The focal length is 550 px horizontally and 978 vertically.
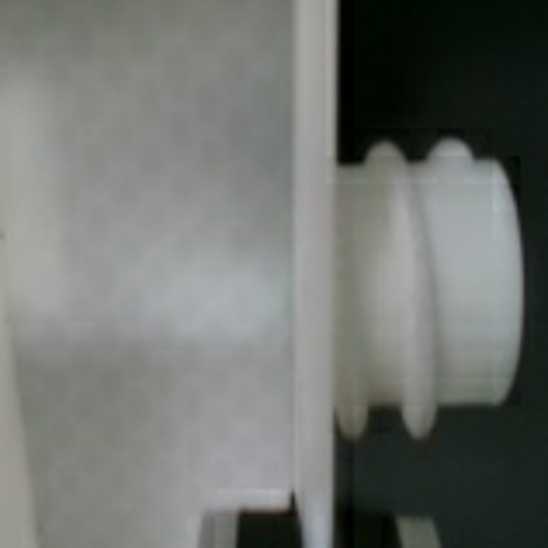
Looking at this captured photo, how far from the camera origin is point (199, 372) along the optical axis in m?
0.113

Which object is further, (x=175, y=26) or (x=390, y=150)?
(x=175, y=26)

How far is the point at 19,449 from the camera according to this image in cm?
11.4

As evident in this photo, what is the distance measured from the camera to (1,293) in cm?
10.3

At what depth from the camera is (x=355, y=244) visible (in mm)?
70

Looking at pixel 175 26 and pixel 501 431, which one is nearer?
pixel 175 26

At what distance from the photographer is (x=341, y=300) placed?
70 millimetres

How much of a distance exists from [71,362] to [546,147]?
0.318 ft

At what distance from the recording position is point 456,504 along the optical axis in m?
0.123

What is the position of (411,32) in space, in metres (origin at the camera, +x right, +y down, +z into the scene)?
(0.025, -0.025, 0.101)

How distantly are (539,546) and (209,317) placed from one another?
0.080 meters

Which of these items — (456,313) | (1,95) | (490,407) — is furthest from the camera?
(490,407)

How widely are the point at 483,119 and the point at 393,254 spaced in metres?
0.047

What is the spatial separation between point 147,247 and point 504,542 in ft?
0.287

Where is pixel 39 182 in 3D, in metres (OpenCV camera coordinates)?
(-0.044, -0.010, 0.104)

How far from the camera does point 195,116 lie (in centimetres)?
10.1

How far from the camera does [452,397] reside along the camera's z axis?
0.243 ft

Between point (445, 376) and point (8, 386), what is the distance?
8.4 cm

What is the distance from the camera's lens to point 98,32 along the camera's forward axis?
9.8cm

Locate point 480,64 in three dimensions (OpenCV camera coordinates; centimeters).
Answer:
(3.9, -2.2, 10.3)

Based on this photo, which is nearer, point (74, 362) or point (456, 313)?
point (456, 313)

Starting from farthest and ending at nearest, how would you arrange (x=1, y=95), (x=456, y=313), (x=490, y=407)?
1. (x=490, y=407)
2. (x=1, y=95)
3. (x=456, y=313)

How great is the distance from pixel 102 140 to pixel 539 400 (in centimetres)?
9.5
